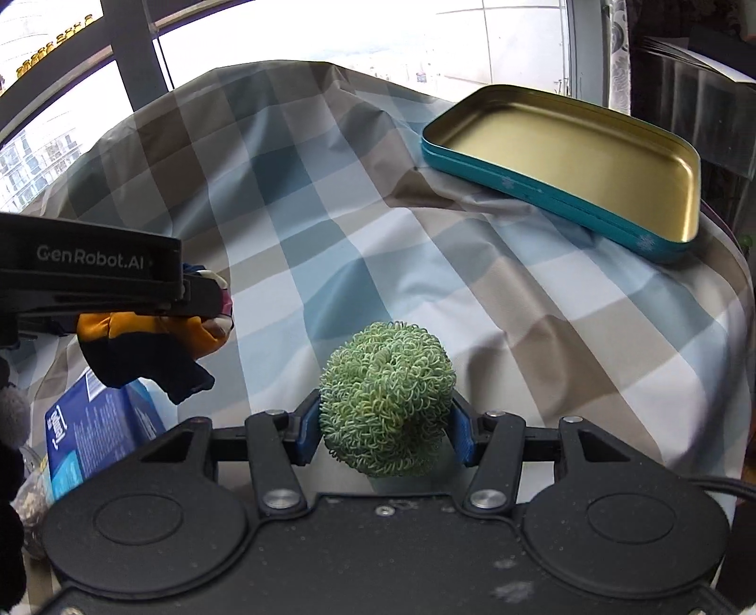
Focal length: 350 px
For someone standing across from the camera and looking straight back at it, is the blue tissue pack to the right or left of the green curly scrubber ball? right
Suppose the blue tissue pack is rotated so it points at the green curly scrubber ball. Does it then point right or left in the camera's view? right
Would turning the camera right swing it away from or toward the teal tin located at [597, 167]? toward
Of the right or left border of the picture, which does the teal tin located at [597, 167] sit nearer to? right
